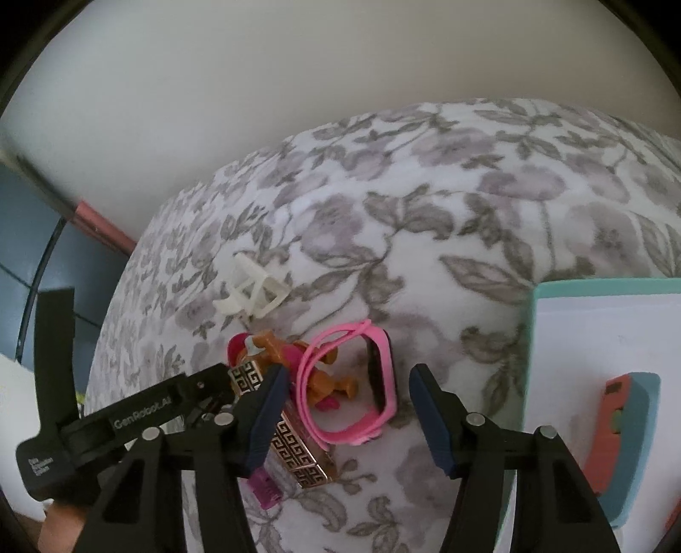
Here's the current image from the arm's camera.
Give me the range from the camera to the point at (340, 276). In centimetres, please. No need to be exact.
18
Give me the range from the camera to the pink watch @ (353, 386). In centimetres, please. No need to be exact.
14
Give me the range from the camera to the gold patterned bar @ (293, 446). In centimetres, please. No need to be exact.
12
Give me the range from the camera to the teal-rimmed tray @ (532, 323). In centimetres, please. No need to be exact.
9
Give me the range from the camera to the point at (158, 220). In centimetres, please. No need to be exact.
55
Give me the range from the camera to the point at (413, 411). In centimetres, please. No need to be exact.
12
